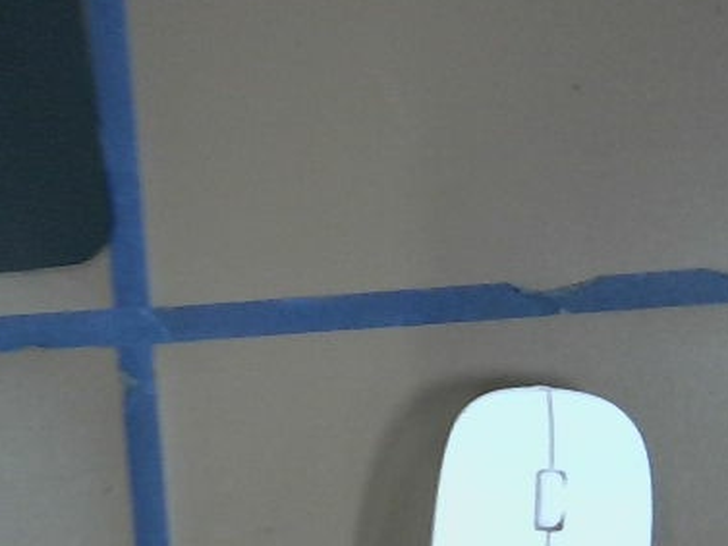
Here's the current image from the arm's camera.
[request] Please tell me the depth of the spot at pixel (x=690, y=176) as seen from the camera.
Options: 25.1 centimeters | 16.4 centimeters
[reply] 25.1 centimeters
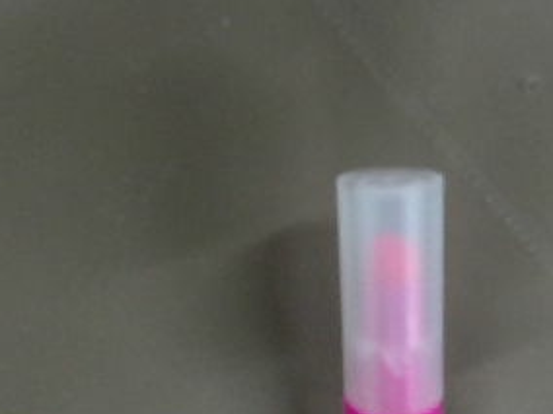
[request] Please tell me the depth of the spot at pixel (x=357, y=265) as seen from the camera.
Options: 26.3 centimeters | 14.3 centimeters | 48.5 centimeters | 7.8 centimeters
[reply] 14.3 centimeters
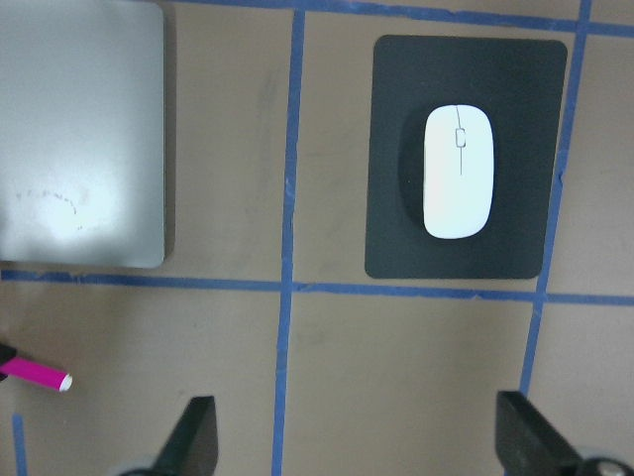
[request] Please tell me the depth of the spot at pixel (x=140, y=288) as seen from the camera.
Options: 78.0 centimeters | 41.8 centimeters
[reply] 41.8 centimeters
